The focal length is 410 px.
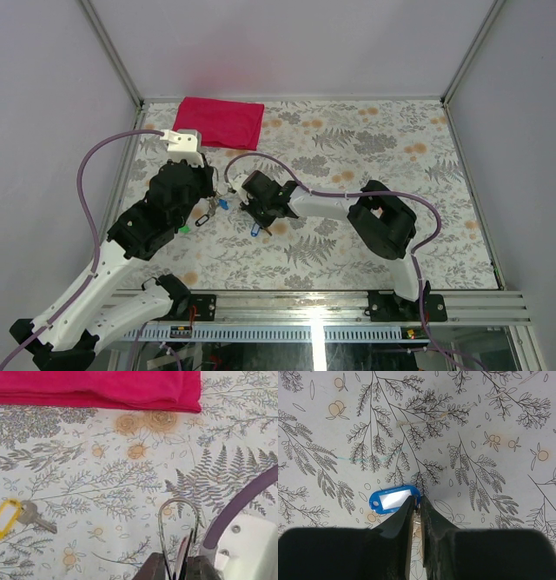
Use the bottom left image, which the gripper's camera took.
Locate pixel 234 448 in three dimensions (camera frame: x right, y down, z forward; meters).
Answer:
(0.114, -0.033, 0.491)

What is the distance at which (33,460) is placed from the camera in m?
0.49

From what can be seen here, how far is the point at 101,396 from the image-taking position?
510 millimetres

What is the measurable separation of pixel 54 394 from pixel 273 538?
34.0 cm

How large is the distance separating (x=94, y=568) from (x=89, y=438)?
158 mm

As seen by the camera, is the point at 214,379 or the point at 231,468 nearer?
the point at 231,468

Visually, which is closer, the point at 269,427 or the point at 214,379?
the point at 269,427

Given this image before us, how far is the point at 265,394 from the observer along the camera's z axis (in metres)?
0.52

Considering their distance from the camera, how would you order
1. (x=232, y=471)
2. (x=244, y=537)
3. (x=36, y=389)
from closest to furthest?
(x=244, y=537)
(x=232, y=471)
(x=36, y=389)

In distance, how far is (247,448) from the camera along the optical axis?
49.0 cm

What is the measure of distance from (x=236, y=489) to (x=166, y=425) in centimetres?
11.5

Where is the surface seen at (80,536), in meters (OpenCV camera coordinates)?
(-0.062, 0.065, 0.447)

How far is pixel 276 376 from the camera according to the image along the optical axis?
1.763 feet

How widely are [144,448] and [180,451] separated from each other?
41mm

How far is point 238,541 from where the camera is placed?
26.6 cm

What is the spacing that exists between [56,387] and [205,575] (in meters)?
0.43

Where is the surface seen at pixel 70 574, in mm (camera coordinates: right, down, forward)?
(-70, 102, 429)

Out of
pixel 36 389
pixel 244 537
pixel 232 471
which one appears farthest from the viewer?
pixel 36 389

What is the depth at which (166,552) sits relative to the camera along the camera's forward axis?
17.07 inches

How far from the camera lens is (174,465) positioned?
1.581 feet

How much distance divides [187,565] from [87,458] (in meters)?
0.37

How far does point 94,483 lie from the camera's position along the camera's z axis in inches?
18.67

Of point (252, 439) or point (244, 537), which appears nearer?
point (244, 537)
